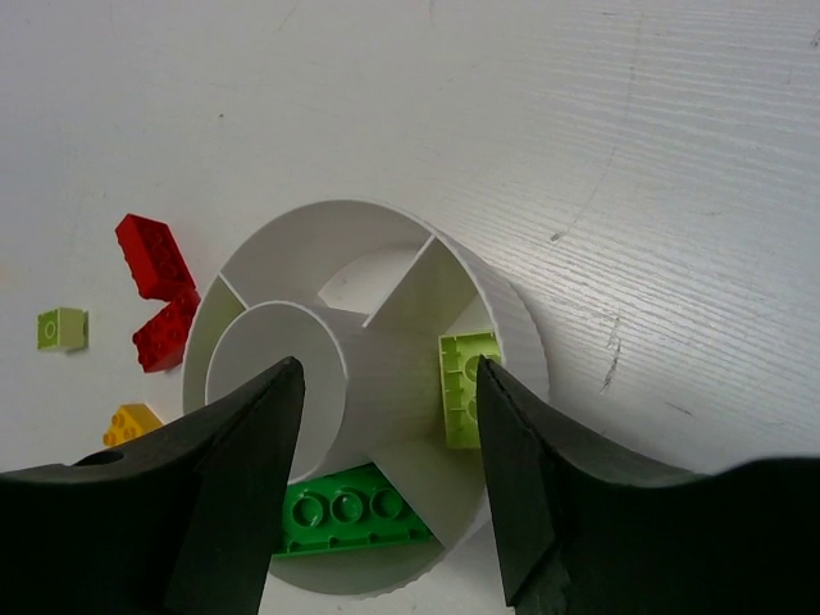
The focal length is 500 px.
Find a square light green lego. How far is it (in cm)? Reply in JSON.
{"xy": [64, 326], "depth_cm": 39.8}
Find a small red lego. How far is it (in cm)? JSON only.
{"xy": [160, 274], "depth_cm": 34.4}
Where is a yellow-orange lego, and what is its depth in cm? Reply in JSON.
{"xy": [135, 419], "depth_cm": 35.1}
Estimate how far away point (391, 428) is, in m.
0.180
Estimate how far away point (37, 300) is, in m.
0.454
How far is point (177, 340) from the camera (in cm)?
33.7
